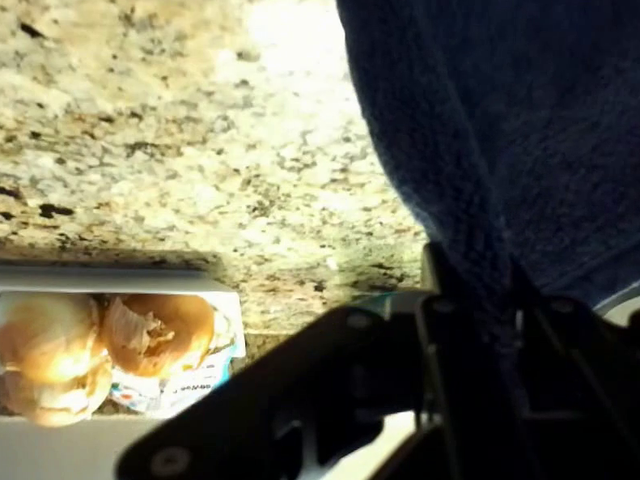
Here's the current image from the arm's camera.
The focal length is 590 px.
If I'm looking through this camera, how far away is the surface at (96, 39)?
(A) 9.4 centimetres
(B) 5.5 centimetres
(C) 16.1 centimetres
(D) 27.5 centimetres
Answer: D
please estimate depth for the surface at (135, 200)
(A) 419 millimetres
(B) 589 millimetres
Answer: A
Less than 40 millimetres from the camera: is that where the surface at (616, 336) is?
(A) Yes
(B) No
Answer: B
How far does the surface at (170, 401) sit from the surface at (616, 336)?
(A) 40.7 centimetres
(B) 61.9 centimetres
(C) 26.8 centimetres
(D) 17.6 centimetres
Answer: B
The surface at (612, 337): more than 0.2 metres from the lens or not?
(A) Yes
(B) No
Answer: B
